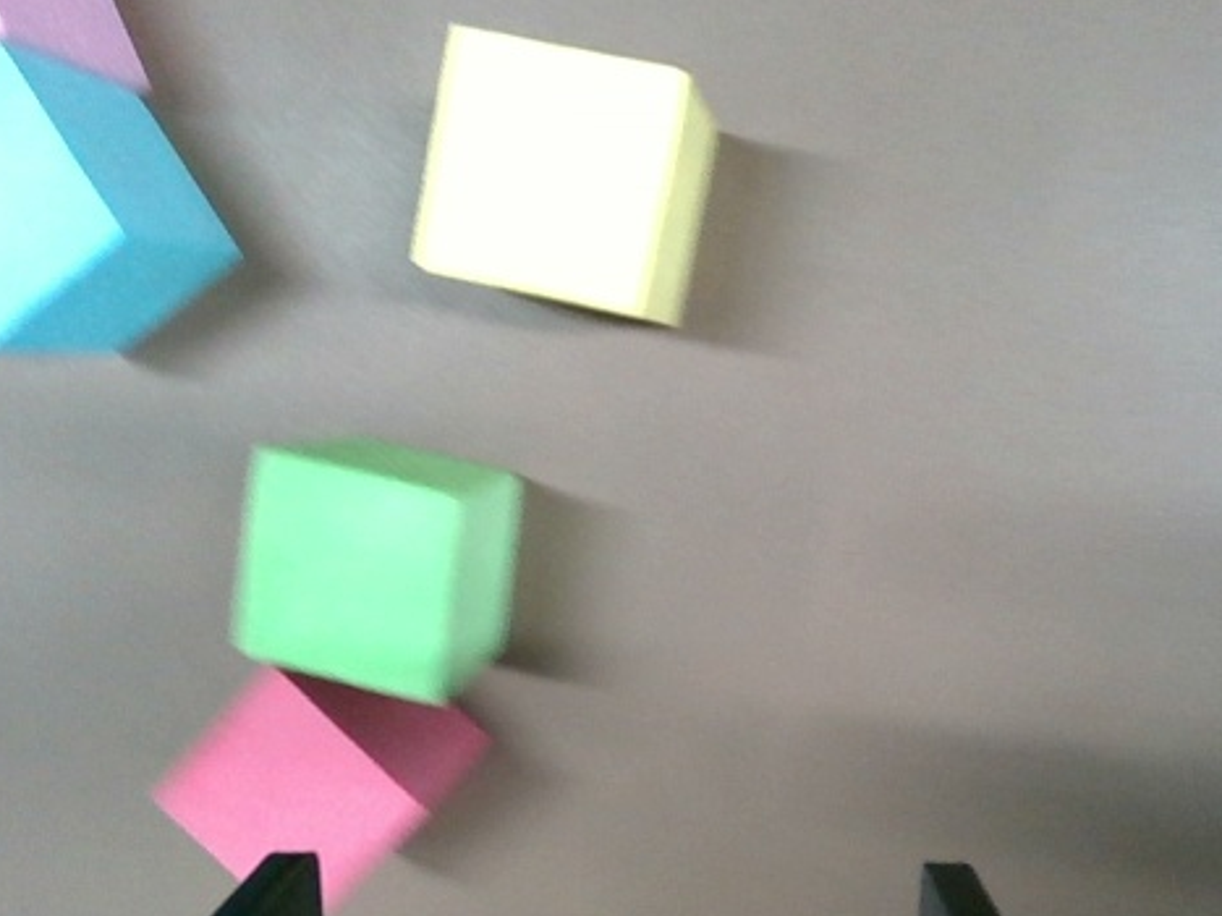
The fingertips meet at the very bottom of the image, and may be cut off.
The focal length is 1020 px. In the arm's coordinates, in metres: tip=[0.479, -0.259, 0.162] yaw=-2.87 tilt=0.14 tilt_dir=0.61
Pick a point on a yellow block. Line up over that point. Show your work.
Yellow block: at (561, 174)
Spot straight below the gripper: (721, 650)
Offset right in the image: about -0.031 m
Offset up in the image: about 0.137 m
Image right, in the arm's axes = (cos(yaw), sin(yaw)) = (cos(-2.87), sin(-2.87)) = (-0.963, -0.268)
Image up, in the arm's axes = (-sin(yaw), cos(yaw)) = (0.268, -0.963)
Move = offset right * image right + offset up * image up = -0.031 * (-0.963, -0.268) + 0.137 * (0.268, -0.963) = (0.067, -0.124) m
New position = tip + move = (0.479, -0.259) + (0.067, -0.124) = (0.546, -0.383) m
Distance to move = sqrt(0.067^2 + (-0.124)^2) = 0.141 m
Already lined up (within 0.02 m)? 0.141 >= 0.02, so no
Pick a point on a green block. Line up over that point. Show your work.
Green block: at (378, 566)
Spot straight below the gripper: (721, 650)
Offset right in the image: about -0.088 m
Offset up in the image: about 0.038 m
Image right, in the arm's axes = (cos(yaw), sin(yaw)) = (cos(-2.87), sin(-2.87)) = (-0.963, -0.268)
Image up, in the arm's axes = (-sin(yaw), cos(yaw)) = (0.268, -0.963)
Move = offset right * image right + offset up * image up = -0.088 * (-0.963, -0.268) + 0.038 * (0.268, -0.963) = (0.095, -0.013) m
New position = tip + move = (0.479, -0.259) + (0.095, -0.013) = (0.574, -0.272) m
Distance to move = sqrt(0.095^2 + (-0.013)^2) = 0.096 m
Already lined up (within 0.02 m)? 0.096 >= 0.02, so no
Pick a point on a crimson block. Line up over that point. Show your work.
Crimson block: at (312, 781)
Spot straight below the gripper: (721, 650)
Offset right in the image: about -0.114 m
Offset up in the image: about -0.025 m
Image right, in the arm's axes = (cos(yaw), sin(yaw)) = (cos(-2.87), sin(-2.87)) = (-0.963, -0.268)
Image up, in the arm's axes = (-sin(yaw), cos(yaw)) = (0.268, -0.963)
Move = offset right * image right + offset up * image up = -0.114 * (-0.963, -0.268) + (-0.025) * (0.268, -0.963) = (0.103, 0.055) m
New position = tip + move = (0.479, -0.259) + (0.103, 0.055) = (0.582, -0.204) m
Distance to move = sqrt(0.103^2 + 0.055^2) = 0.117 m
Already lined up (within 0.02 m)? 0.117 >= 0.02, so no
